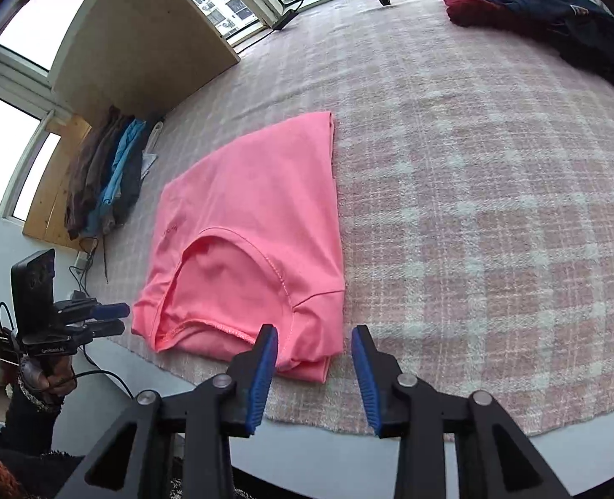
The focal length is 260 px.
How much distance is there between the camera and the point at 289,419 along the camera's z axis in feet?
0.534

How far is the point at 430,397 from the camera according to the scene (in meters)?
0.061

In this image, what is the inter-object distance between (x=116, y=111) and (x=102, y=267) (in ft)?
1.250

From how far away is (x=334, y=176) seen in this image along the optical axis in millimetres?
210

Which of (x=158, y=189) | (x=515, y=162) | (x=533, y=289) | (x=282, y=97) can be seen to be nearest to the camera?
(x=533, y=289)

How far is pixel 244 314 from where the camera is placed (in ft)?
0.658

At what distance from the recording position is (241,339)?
0.190 meters

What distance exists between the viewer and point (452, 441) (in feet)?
0.351

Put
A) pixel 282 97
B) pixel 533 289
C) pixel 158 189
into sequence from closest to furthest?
pixel 533 289
pixel 282 97
pixel 158 189

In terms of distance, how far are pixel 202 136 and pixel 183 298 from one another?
0.262 metres

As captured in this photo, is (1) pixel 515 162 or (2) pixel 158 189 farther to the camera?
(2) pixel 158 189

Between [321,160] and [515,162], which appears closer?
[515,162]

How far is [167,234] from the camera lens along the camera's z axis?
11.13 inches

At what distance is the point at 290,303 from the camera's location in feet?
0.574

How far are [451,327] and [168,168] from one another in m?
0.461

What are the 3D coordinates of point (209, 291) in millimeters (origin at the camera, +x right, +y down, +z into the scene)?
(-91, 38, 226)

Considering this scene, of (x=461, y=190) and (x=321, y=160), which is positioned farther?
(x=321, y=160)

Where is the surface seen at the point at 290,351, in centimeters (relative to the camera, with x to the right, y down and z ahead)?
(-1.1, 6.4, 15.5)

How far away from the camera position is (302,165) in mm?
213

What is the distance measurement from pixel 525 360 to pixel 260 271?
0.639 ft

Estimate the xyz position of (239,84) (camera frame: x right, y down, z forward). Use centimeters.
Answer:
(-11.7, -28.4, 36.9)

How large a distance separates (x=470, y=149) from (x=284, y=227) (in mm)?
158

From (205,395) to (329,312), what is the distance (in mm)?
106
